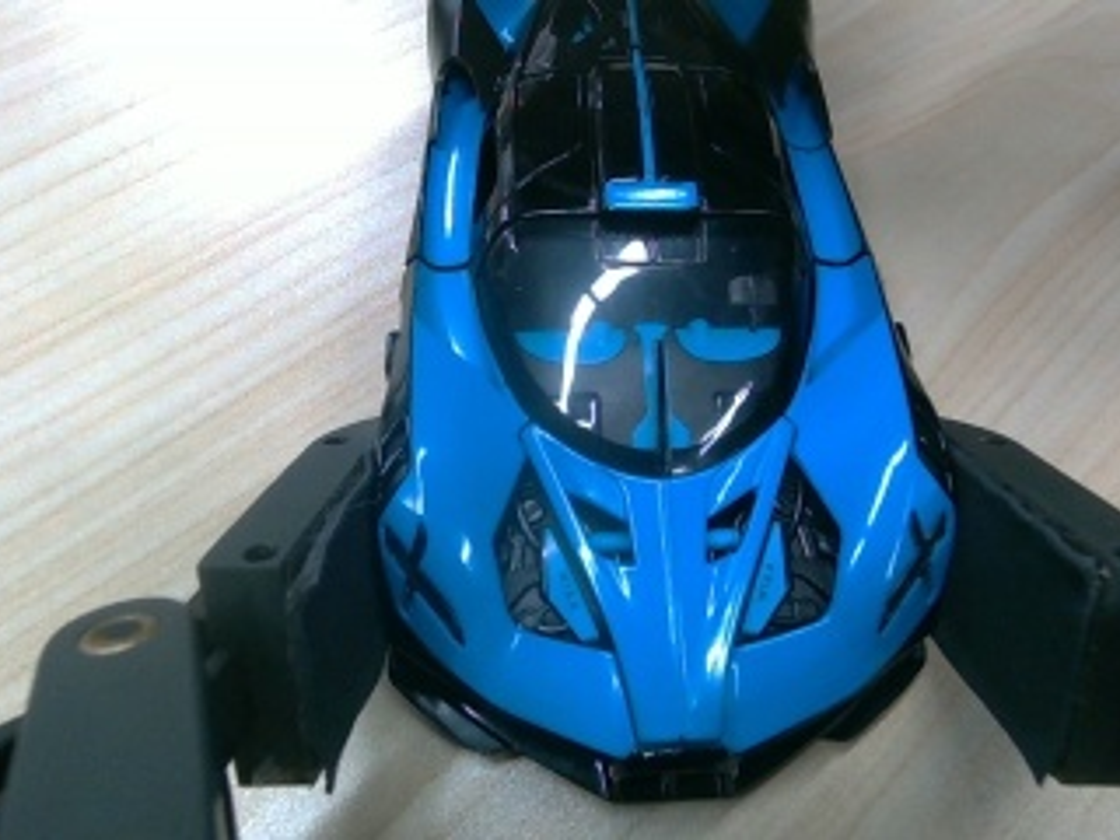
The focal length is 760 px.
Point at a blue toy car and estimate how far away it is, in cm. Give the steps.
Position in the image: (666, 481)
Edge pixels: (386, 399), (925, 399)
Apparent size = 925 - 386 = 539 px
Actual size: about 5.8 cm
Distance from the camera = focal length * actual size / apparent size = 760 * 5.8 / 539 = 8.2 cm
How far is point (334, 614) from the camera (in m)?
0.069
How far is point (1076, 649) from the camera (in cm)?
6.4
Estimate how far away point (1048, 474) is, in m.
0.076
